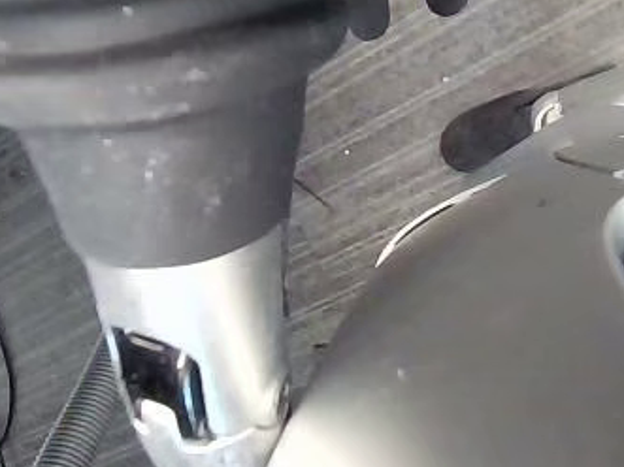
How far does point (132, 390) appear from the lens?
6.6 centimetres

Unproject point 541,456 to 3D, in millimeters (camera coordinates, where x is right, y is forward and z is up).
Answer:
(20, 52, -19)

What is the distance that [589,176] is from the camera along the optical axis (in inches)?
3.32

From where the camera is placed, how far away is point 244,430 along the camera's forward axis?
66mm

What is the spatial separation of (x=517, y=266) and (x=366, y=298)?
0.90 inches

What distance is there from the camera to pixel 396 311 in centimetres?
7.5

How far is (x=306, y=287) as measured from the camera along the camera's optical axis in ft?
2.212

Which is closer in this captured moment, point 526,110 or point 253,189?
point 253,189

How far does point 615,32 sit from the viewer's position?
54.9 cm

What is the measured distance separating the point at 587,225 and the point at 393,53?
567 mm

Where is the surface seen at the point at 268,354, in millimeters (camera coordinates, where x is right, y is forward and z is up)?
(-5, 65, -13)

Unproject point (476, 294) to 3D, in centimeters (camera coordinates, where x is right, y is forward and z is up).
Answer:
(1.9, 6.9, -0.7)

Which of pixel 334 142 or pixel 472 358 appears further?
pixel 334 142

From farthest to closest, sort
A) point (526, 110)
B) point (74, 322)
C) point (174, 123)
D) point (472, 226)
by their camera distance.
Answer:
point (74, 322) > point (526, 110) > point (472, 226) > point (174, 123)

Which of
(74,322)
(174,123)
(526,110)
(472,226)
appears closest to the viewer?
(174,123)

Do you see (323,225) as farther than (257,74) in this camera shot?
Yes

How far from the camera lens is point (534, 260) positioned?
69mm

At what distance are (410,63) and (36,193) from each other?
51.1 centimetres

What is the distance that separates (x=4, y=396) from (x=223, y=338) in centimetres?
88.6

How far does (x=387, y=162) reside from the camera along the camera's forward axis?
625 millimetres

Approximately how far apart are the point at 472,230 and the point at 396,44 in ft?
1.836

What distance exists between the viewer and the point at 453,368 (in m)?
0.063
